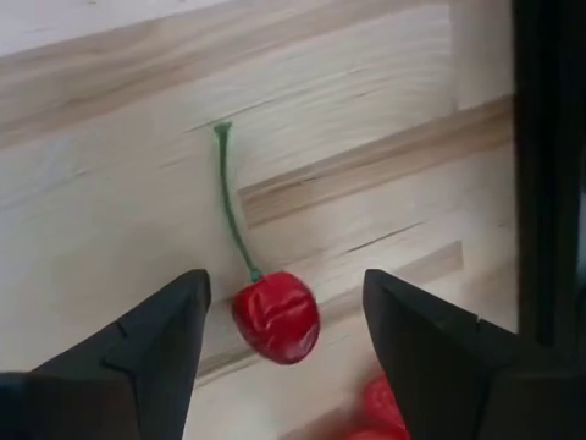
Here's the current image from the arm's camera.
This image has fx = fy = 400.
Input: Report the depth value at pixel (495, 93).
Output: 12.8 cm.
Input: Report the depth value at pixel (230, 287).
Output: 11.0 cm.
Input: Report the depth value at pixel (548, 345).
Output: 16.6 cm.
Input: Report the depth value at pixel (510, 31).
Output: 12.4 cm.
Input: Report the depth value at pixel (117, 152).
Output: 8.8 cm.
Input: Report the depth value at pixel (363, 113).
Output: 11.1 cm.
